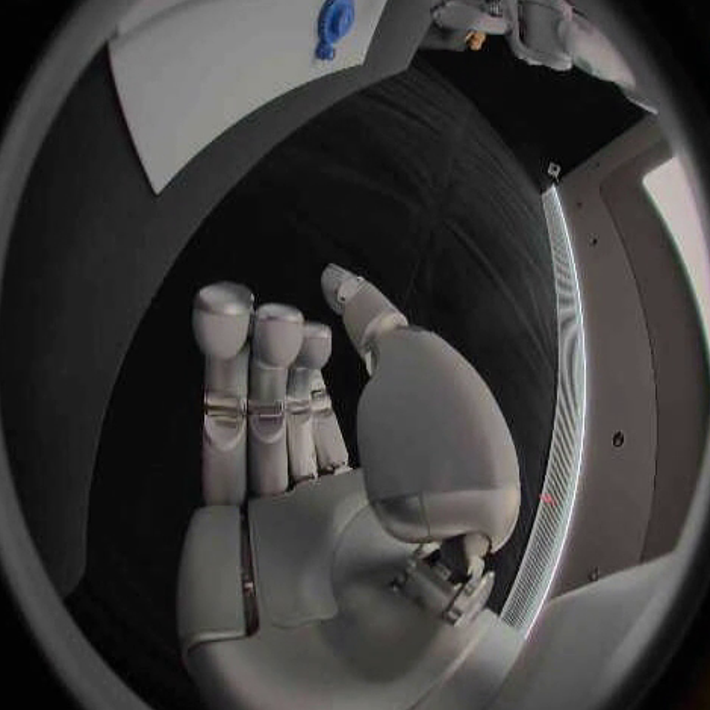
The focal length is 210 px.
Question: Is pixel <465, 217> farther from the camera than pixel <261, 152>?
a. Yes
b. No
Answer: a

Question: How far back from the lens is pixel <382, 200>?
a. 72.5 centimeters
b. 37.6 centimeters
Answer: a

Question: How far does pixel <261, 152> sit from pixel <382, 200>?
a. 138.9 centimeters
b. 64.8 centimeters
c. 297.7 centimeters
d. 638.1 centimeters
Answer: b

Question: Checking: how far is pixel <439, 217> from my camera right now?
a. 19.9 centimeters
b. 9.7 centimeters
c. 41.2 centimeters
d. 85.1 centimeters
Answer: d

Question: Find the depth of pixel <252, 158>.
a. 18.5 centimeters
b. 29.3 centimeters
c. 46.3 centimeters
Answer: a

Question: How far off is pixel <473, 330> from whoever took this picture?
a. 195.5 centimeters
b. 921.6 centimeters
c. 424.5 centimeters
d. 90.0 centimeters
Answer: d

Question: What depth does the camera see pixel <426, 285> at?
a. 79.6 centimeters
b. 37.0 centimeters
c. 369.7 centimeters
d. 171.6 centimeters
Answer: a

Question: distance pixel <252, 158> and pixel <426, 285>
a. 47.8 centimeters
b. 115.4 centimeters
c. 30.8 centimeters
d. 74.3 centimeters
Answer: d

